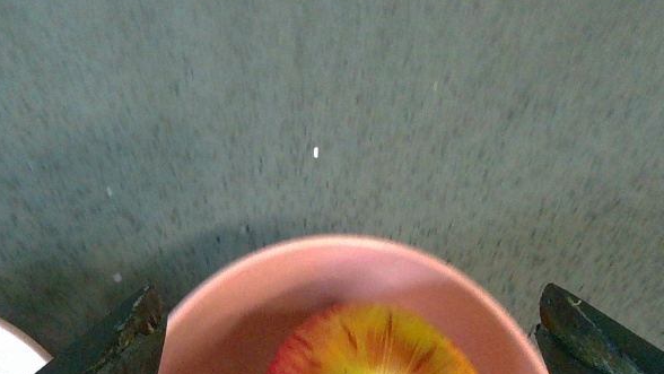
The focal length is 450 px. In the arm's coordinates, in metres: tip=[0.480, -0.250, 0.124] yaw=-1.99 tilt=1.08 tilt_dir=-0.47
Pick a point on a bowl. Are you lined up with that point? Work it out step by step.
Bowl: at (225, 325)
Spot straight below the gripper: (318, 332)
Offset right in the image: about -0.028 m
Offset up in the image: about 0.008 m
Image right, in the arm's axes = (cos(yaw), sin(yaw)) = (cos(-1.99), sin(-1.99)) = (-0.407, -0.913)
Image up, in the arm's axes = (-sin(yaw), cos(yaw)) = (0.913, -0.407)
Move = offset right * image right + offset up * image up = -0.028 * (-0.407, -0.913) + 0.008 * (0.913, -0.407) = (0.019, 0.022) m
New position = tip + move = (0.480, -0.250) + (0.019, 0.022) = (0.499, -0.228) m
Distance to move = sqrt(0.019^2 + 0.022^2) = 0.029 m
Lined up (within 0.02 m)? 0.029 >= 0.02, so no
